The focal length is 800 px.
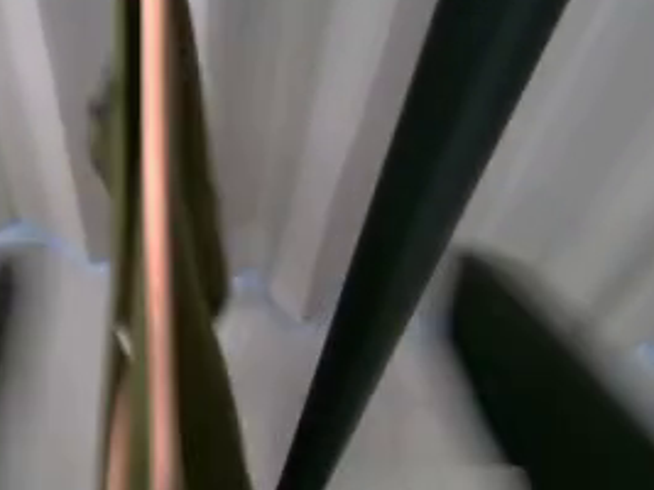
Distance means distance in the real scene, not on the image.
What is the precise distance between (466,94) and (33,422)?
1109 millimetres

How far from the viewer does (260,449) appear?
1161mm

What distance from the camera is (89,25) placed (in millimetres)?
920

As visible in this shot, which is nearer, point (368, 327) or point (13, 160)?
point (368, 327)

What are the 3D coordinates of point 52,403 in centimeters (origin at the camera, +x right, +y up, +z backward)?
(-41.8, -24.0, -115.1)

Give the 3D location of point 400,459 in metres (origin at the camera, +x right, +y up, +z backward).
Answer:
(0.106, -0.322, -1.218)

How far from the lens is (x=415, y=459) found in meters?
1.22

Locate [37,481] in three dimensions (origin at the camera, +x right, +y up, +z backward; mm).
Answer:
(-414, -341, -1075)

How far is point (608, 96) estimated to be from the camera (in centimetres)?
92.0

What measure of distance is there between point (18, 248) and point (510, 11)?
127.9 centimetres

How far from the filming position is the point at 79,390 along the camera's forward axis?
1.17m

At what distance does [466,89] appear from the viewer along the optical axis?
0.495 ft

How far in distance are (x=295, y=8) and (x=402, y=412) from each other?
2.206ft

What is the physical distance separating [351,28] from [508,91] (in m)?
0.73

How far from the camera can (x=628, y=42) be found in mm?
862

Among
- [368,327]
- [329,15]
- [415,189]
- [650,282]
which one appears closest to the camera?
[415,189]

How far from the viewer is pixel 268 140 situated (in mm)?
1014

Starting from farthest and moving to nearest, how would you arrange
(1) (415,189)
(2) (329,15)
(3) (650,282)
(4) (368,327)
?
(3) (650,282), (2) (329,15), (4) (368,327), (1) (415,189)

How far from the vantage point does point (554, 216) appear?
1.10 m

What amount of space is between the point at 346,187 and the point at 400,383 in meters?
0.41

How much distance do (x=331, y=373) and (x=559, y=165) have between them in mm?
801

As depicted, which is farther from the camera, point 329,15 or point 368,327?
point 329,15

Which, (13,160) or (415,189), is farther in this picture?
(13,160)
